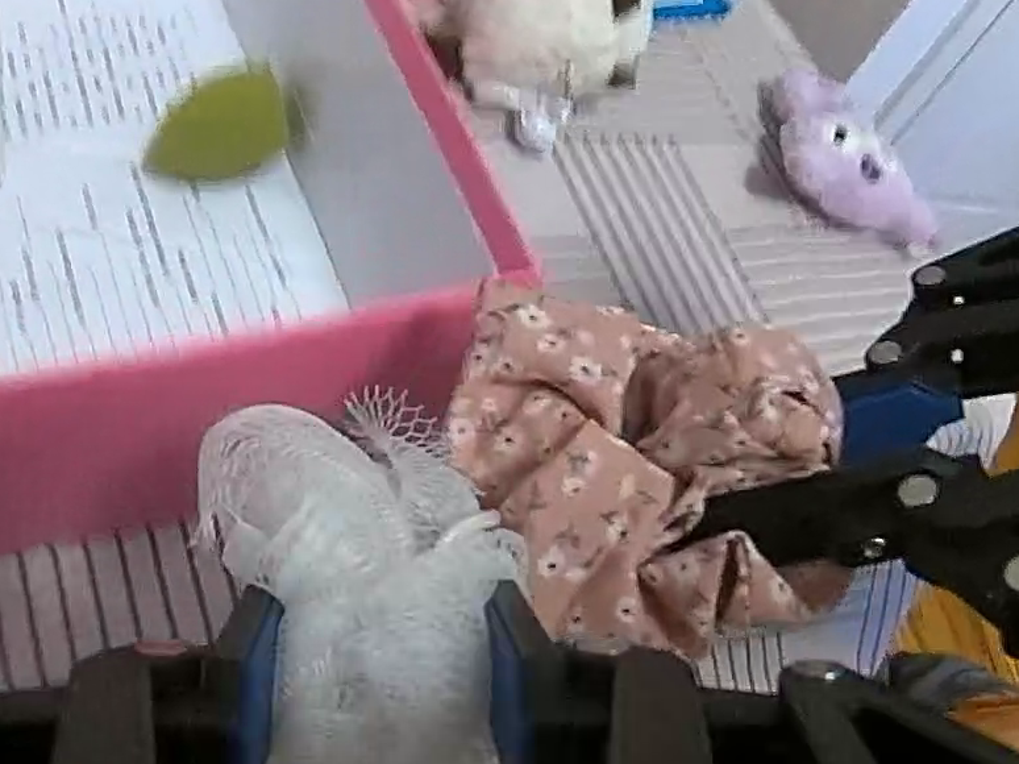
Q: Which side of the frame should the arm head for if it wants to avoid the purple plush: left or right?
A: Left
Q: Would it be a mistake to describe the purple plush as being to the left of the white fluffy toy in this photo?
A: Yes
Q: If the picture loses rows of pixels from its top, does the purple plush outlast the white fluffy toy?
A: Yes
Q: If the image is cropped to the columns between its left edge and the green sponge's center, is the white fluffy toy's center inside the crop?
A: No
